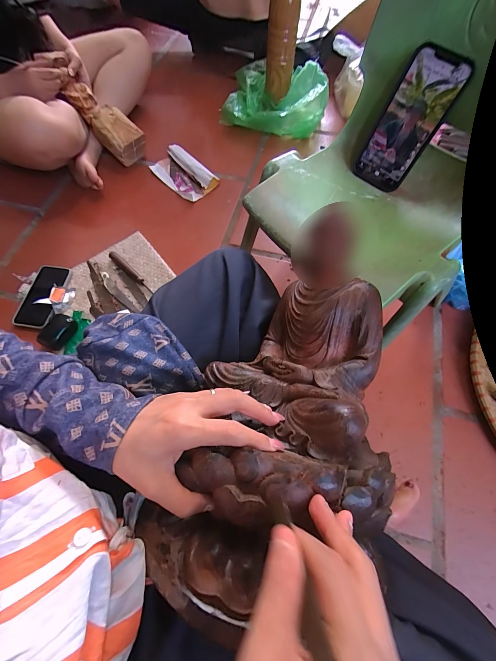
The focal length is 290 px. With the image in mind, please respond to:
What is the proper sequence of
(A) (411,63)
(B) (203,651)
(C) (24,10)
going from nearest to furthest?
(B) (203,651) → (A) (411,63) → (C) (24,10)

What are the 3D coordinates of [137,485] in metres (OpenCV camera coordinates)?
(-0.083, 0.117, 0.219)

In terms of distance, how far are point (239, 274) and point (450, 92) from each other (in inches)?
13.89

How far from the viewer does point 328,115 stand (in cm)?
90.2

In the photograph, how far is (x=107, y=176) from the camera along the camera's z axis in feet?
2.765

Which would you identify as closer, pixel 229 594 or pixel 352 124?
pixel 229 594

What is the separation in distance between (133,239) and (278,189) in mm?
447

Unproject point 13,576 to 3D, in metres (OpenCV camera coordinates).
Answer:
(-0.152, 0.160, 0.189)

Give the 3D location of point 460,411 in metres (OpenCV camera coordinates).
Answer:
(0.394, 0.150, 0.541)

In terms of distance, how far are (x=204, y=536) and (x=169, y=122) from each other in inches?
46.47

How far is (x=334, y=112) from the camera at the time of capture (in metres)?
0.915

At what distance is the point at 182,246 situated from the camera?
31.27 inches

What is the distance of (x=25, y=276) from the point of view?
67.7cm

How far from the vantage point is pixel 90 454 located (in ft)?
0.765

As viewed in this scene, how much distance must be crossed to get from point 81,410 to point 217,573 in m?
0.164

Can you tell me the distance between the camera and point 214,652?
240 mm

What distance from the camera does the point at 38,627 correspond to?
179mm

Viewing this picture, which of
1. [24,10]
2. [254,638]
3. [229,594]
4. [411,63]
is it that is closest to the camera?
[254,638]

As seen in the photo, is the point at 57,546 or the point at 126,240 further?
the point at 126,240

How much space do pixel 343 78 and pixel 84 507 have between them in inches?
45.45

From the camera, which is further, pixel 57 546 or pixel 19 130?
pixel 19 130

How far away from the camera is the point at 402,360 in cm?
58.1

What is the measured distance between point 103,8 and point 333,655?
1737mm
